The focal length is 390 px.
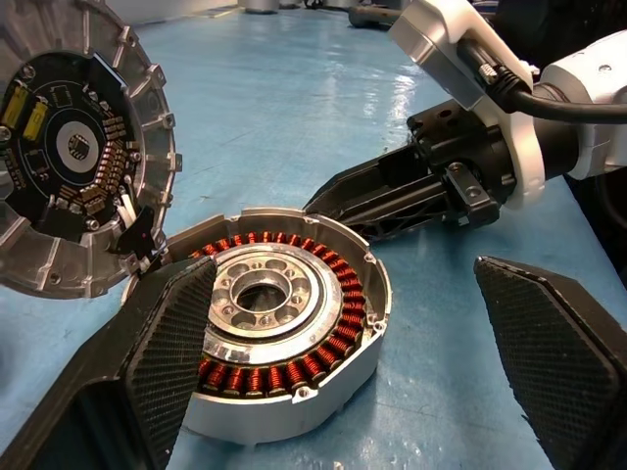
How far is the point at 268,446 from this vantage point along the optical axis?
0.124 metres

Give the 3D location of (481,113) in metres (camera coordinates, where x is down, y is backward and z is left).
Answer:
(-0.058, -0.175, -0.078)

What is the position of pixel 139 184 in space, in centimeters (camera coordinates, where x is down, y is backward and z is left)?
(-2.0, -14.2, 6.3)

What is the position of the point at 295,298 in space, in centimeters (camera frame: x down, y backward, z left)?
(2.2, -14.1, 0.6)

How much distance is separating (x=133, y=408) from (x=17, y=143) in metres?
0.080

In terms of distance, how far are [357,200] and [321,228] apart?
4.3 centimetres

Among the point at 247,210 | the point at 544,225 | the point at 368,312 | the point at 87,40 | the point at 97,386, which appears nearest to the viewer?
the point at 97,386

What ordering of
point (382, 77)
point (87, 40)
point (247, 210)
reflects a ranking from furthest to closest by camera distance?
point (382, 77) → point (247, 210) → point (87, 40)

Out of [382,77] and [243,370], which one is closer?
[243,370]

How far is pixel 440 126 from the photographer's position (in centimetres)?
18.5

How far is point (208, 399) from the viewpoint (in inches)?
4.06

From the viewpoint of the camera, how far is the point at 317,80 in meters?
0.454

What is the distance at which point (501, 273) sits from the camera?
3.63 inches

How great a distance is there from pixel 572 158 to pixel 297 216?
0.451ft

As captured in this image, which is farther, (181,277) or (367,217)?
(367,217)

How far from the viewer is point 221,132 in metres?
0.327

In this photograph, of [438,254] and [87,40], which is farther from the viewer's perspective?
[438,254]

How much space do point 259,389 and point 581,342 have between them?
0.084 m

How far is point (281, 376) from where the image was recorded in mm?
118

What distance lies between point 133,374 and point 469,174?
155 millimetres

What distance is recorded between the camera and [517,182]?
0.571 ft

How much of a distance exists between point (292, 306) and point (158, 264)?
0.056 meters

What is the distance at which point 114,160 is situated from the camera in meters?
0.131
